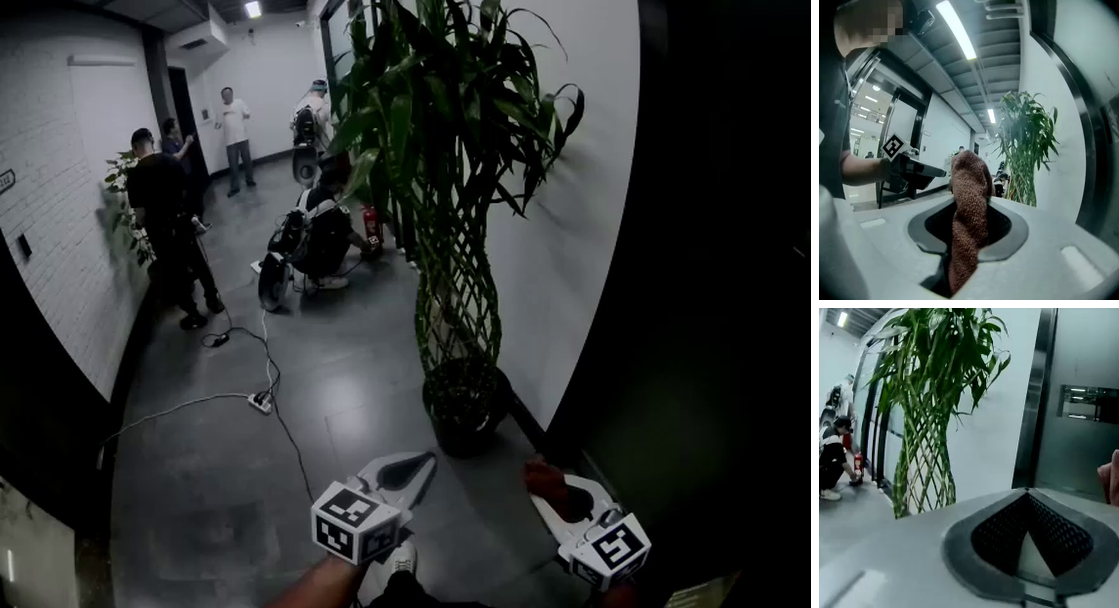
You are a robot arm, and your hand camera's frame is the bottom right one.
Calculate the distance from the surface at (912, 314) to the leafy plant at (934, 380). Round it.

Close to 12 inches.

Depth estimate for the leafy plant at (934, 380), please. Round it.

23 inches from the camera.

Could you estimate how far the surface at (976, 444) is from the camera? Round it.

The depth is 38 inches.

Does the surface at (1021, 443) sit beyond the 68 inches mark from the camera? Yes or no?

No

